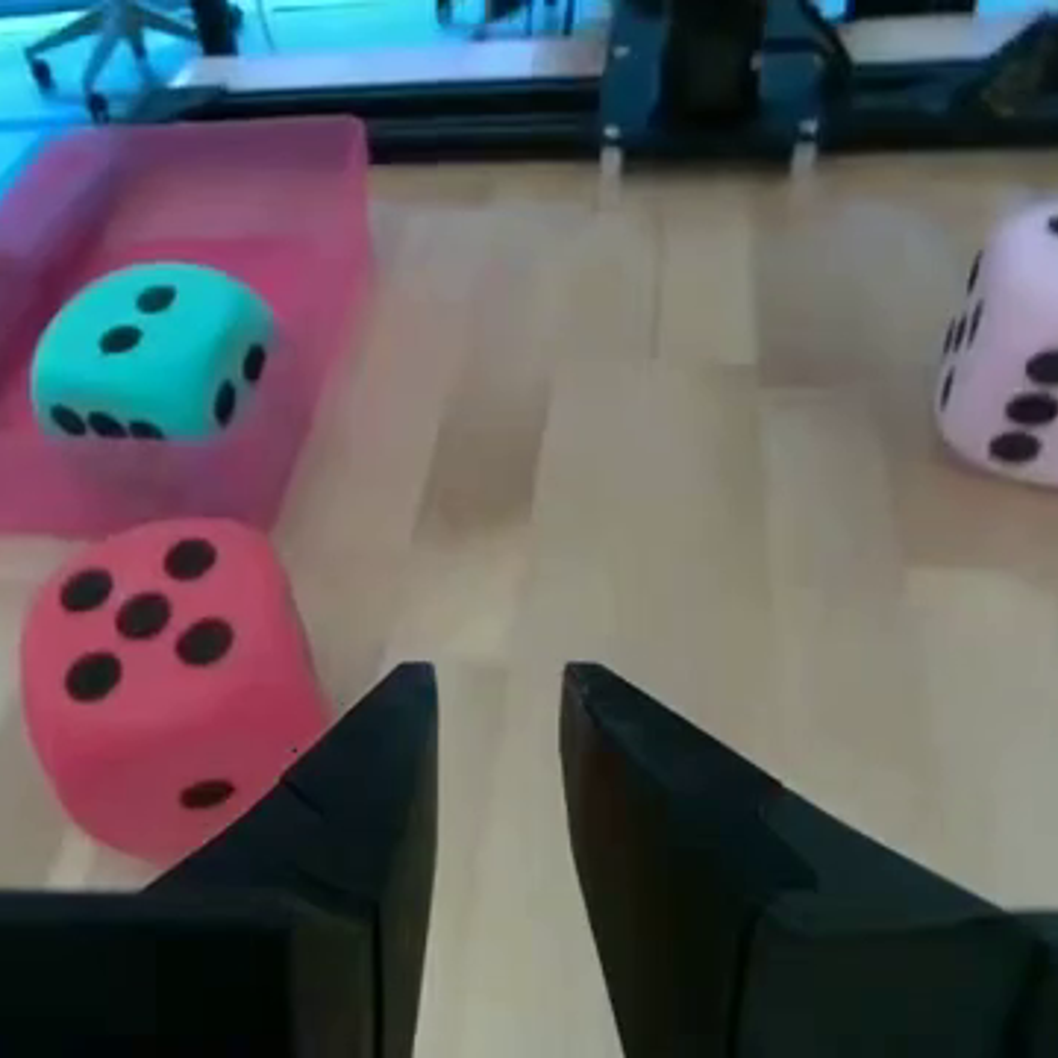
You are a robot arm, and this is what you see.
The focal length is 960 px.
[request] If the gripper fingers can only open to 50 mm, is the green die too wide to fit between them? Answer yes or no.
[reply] yes
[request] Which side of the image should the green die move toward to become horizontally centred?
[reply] right
